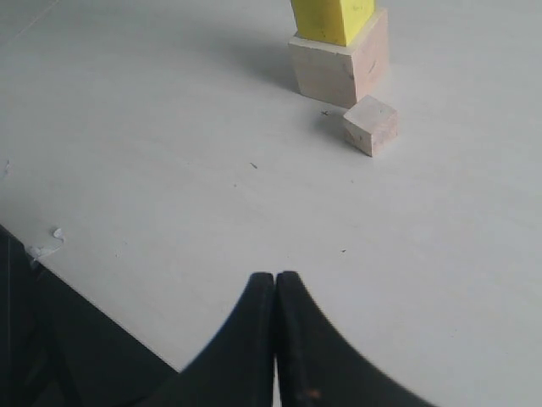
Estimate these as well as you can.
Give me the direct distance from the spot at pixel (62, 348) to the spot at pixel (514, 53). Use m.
0.598 metres
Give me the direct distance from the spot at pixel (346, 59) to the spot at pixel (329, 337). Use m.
0.390 metres
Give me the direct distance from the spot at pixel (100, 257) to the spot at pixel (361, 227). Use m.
0.287 metres
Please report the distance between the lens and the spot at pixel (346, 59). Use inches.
17.0 inches
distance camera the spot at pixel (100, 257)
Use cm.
46.8 centimetres
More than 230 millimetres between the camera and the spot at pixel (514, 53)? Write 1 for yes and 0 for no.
1
